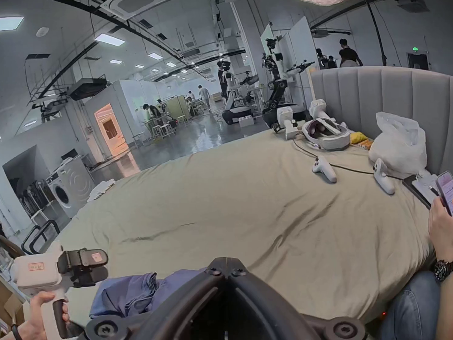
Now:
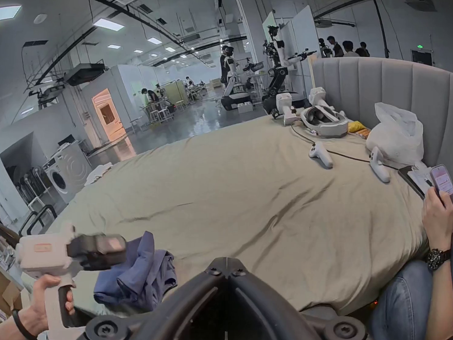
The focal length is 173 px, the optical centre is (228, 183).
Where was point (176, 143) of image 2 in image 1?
[179, 160]
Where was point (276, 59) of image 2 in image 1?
[275, 72]
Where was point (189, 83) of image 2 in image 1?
[190, 97]
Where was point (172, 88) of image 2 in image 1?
[174, 103]
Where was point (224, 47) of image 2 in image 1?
[221, 62]
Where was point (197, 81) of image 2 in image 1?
[198, 96]
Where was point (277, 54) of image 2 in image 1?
[276, 67]
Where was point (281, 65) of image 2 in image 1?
[280, 78]
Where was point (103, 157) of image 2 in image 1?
[106, 172]
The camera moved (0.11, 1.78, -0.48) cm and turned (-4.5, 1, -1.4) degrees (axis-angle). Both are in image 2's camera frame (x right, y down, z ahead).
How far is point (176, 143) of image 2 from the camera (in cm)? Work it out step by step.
Same point in image 1: (179, 160)
Lens distortion: small
Corrected for the turn = (179, 160) rotated by (4.5, -1, 1.4) degrees = (176, 145)
Parallax in y = 145 - 143 = 2 px, too small to triangulate
Depth by eye ~ 116.3 cm
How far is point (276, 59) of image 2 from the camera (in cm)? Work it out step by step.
Same point in image 1: (275, 72)
Lens distortion: too large to triangulate
Depth by eye ~ 220.3 cm
